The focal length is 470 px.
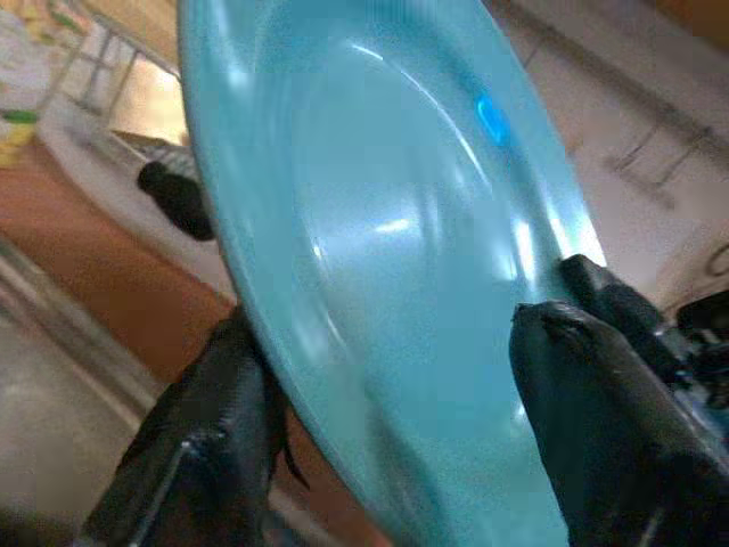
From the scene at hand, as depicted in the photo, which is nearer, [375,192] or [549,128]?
[375,192]

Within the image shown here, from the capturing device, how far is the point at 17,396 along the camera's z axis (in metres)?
0.216

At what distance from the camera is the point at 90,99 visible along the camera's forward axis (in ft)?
1.438

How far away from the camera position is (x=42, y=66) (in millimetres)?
299

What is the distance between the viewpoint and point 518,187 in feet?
0.732

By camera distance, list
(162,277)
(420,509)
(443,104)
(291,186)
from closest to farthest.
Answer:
(420,509) < (291,186) < (443,104) < (162,277)

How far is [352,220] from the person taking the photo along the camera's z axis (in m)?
0.134

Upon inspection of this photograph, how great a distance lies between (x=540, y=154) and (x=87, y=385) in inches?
9.68

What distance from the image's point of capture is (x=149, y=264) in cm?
34.4

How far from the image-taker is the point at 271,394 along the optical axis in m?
0.071

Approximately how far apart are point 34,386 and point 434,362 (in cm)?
19.5

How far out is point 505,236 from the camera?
0.206 meters

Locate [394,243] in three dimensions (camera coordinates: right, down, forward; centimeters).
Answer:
(0.9, -1.0, 14.5)

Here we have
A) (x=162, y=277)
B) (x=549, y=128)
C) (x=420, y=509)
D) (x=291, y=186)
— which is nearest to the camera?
(x=420, y=509)

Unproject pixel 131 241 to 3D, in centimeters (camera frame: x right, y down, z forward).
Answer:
(-18.3, -2.6, 35.9)

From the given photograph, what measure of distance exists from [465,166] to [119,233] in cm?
28.4

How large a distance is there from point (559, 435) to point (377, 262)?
0.071 m

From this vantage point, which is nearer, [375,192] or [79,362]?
[375,192]

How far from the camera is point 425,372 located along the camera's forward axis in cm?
13.0

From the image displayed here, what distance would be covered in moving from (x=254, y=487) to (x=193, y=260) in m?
0.325

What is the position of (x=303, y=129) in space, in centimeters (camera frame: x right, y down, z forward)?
(-1.7, -3.9, 12.4)

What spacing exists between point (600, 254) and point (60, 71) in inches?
14.31

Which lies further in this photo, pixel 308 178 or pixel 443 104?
pixel 443 104
